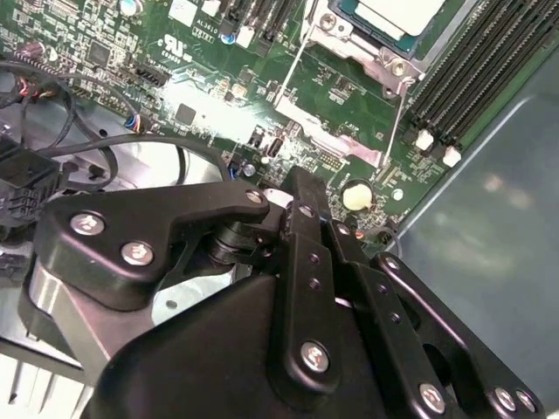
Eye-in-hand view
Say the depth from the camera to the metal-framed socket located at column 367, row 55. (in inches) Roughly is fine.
7
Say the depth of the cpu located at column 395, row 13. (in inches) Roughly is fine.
7
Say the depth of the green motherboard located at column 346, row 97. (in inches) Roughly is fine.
8
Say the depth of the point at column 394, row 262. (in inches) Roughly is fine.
5
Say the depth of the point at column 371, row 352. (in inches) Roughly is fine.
3
